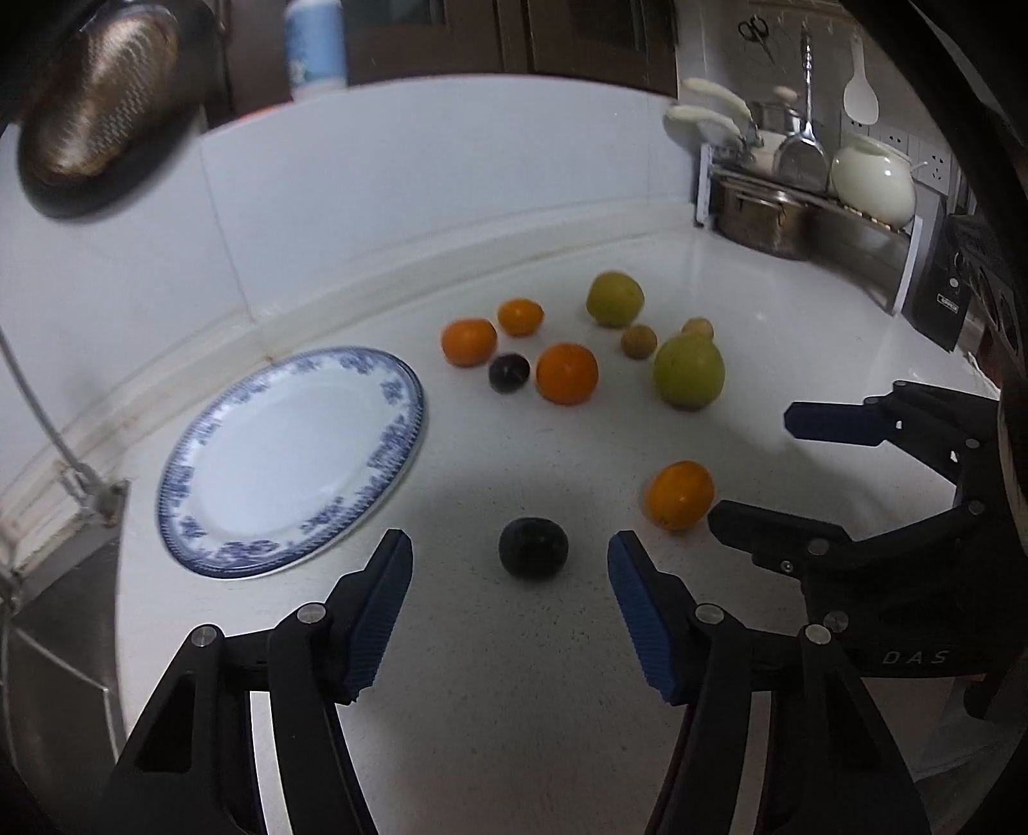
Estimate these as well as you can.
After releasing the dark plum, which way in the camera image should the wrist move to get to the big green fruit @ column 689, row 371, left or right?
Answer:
Right.
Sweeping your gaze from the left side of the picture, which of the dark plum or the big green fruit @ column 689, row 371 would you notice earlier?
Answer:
The dark plum.
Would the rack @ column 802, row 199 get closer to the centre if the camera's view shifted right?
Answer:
Yes.
